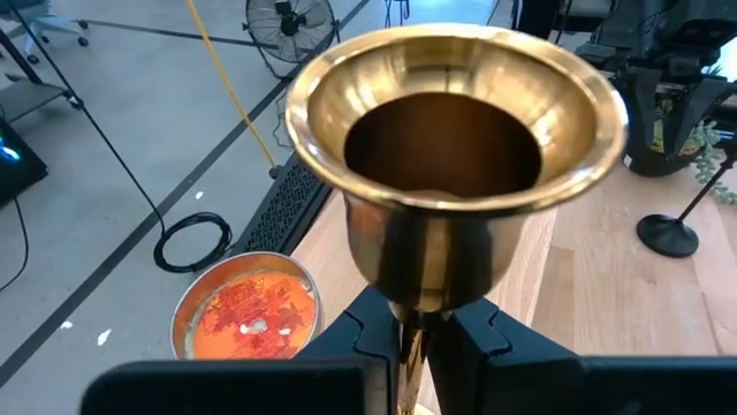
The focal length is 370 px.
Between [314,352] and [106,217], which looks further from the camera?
[106,217]

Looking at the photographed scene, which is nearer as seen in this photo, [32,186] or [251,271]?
[251,271]

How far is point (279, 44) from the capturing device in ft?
8.28

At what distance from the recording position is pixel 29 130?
2324mm

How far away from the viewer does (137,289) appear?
1.52 m

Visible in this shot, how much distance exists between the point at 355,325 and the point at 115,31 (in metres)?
4.25

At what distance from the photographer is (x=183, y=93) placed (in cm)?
252.4

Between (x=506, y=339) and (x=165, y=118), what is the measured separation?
2.71m

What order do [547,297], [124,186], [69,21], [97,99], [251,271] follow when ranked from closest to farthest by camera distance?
[251,271] < [547,297] < [124,186] < [97,99] < [69,21]

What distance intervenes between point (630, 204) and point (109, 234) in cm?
199.4

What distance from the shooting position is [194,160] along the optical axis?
204.6 cm

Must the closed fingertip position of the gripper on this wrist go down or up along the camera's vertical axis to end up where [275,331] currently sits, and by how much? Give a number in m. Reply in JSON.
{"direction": "down", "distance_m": 0.044}

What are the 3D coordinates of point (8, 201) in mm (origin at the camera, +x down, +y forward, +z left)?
(-55, 1918, 1886)

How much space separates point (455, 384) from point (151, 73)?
130.38 inches

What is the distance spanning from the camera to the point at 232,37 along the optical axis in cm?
310.1

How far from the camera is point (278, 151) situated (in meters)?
2.07

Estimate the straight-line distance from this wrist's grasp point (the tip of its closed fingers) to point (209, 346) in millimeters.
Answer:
144

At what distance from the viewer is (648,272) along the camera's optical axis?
461 mm

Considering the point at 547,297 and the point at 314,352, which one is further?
the point at 547,297

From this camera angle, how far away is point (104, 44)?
10.220 feet

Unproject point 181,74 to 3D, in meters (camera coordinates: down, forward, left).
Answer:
(-1.006, 2.711, 1.394)

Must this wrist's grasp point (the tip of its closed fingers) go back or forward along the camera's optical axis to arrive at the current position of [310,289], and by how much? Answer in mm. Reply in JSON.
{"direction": "forward", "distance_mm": 89}

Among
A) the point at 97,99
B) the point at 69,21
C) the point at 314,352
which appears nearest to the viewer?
the point at 314,352

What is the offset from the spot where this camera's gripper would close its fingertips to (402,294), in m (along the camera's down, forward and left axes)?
(-0.005, -0.045, 0.005)

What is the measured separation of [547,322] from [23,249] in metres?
2.20

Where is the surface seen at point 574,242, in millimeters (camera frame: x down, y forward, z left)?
(41, 496, -271)

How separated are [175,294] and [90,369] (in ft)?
1.17
